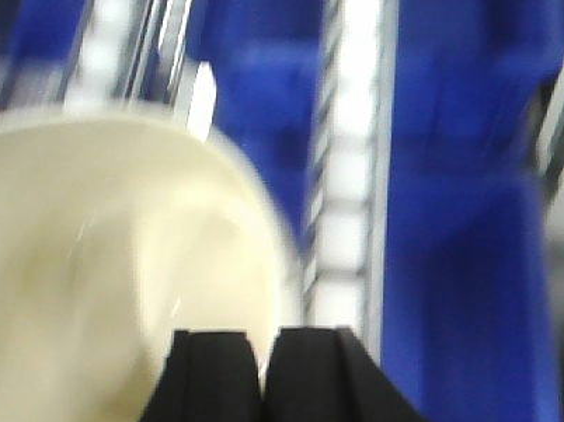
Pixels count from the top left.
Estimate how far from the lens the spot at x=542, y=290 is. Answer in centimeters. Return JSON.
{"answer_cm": 69.6}
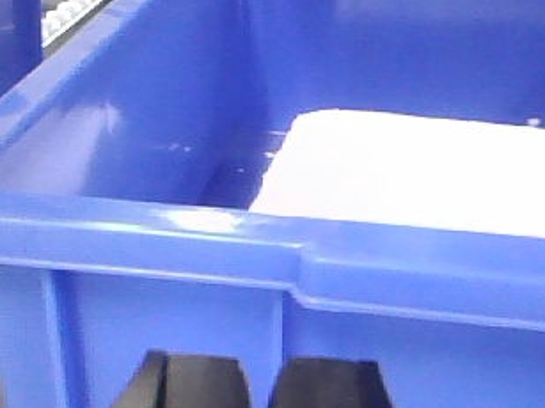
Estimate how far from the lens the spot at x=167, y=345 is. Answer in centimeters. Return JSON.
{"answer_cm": 25.1}
